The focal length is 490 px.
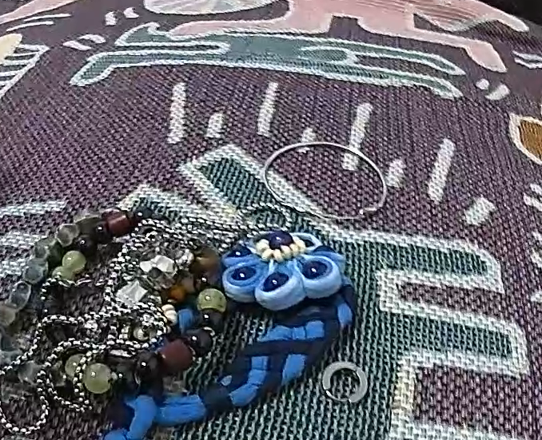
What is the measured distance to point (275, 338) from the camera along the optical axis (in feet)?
0.438

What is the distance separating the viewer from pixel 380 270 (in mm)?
166

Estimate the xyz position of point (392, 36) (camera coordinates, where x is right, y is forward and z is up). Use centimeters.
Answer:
(8.7, 33.3, 13.7)

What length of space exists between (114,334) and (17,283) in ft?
0.151

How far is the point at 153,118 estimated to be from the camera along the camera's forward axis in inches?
9.08

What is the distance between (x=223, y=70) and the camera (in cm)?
26.9

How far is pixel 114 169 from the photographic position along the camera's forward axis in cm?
20.0

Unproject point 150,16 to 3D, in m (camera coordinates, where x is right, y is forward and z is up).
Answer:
(-0.084, 0.341, 0.157)

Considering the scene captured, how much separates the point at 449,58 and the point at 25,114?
0.872 feet

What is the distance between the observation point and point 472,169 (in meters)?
0.217

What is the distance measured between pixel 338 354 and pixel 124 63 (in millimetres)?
220

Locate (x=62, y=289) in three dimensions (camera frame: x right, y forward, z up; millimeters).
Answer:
(-67, 149, -20)

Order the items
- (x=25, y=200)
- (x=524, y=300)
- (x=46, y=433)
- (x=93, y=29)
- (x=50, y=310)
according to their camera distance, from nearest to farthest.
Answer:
(x=46, y=433), (x=50, y=310), (x=524, y=300), (x=25, y=200), (x=93, y=29)

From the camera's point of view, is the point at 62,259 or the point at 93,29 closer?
the point at 62,259

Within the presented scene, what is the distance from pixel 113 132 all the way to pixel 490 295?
17.4 centimetres

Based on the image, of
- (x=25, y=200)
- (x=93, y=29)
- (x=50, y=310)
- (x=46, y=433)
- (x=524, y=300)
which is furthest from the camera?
(x=93, y=29)

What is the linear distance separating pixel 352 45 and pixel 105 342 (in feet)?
0.844

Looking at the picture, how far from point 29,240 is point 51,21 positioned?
0.265 meters

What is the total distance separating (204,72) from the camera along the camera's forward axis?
267 mm

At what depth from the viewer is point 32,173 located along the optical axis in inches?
7.84

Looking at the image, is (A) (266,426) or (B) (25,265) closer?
(A) (266,426)

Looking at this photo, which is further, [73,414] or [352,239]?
[352,239]

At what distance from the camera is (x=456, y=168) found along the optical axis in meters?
0.215
